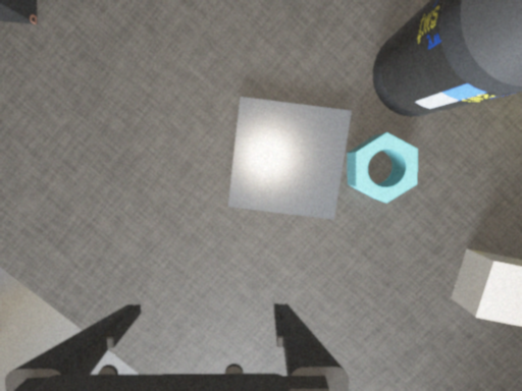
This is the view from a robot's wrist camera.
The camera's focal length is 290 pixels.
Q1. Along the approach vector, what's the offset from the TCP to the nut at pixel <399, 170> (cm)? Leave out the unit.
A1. 6.7

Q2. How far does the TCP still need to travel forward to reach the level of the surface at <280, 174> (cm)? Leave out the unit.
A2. 7.2

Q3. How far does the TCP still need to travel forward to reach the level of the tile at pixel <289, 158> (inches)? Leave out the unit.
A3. 2.8

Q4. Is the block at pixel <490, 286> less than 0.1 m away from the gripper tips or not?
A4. No.

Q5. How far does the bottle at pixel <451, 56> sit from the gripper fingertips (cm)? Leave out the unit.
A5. 15.1

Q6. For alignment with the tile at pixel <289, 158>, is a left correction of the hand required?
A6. No.

